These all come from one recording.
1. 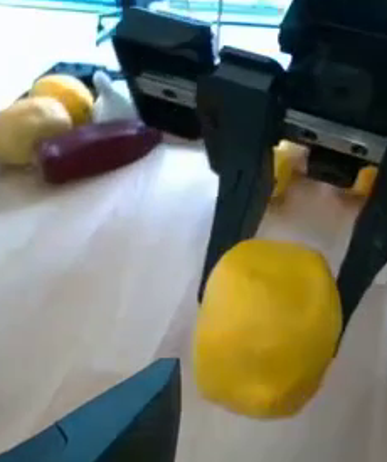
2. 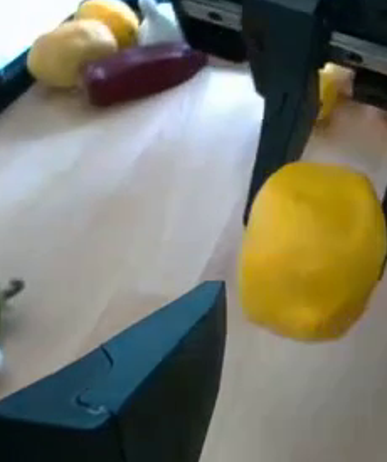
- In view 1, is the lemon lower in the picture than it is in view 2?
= yes
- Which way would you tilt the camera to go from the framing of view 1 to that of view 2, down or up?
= down
